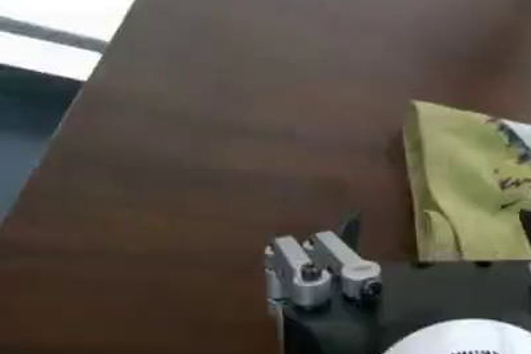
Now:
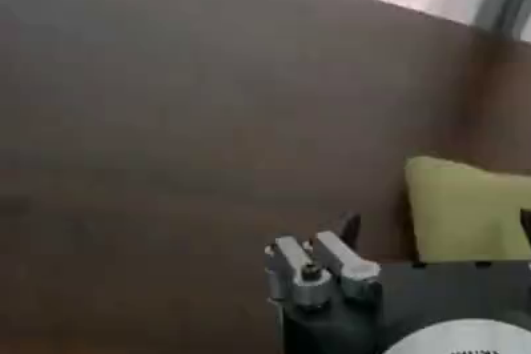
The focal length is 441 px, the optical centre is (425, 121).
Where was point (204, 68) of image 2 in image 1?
[380, 34]
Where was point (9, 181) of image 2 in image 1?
[315, 166]
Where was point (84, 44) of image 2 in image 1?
[281, 7]
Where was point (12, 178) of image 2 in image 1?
[314, 163]
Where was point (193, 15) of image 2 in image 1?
out of view
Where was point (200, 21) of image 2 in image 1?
out of view
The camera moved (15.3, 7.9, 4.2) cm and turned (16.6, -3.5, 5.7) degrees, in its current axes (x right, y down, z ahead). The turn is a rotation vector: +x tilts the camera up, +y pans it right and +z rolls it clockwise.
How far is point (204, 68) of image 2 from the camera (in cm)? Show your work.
Match in image 1: (380, 34)
Lens distortion: small
Without the rotation = (380, 34) rotated by (-16.6, 3.5, -5.7) degrees = (406, 166)
Disparity in x = 406 - 204 = 202 px
Pixels from centre = 406 - 425 = -19 px
Depth = (focal length · move right - pixels from centre · move ahead) / disparity = (441 · 15.3 - (-19) · 4.2) / 202 = (6747.3 - (-79.8)) / 202 = 6827.1 / 202 = 33.8 cm
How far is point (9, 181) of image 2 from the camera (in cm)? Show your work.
Match in image 1: (315, 166)
Lens distortion: small
Without the rotation = (315, 166) rotated by (-16.6, 3.5, -5.7) degrees = (348, 312)
Disparity in x = 348 - 9 = 339 px
Pixels from centre = 348 - 425 = -77 px
Depth = (focal length · move right - pixels from centre · move ahead) / disparity = (441 · 15.3 - (-77) · 4.2) / 339 = (6747.3 - (-323.4)) / 339 = 7070.7 / 339 = 20.9 cm
